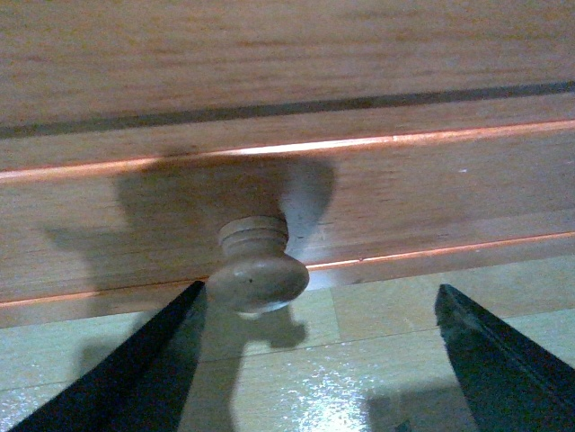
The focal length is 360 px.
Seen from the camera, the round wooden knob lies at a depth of 3 inches.
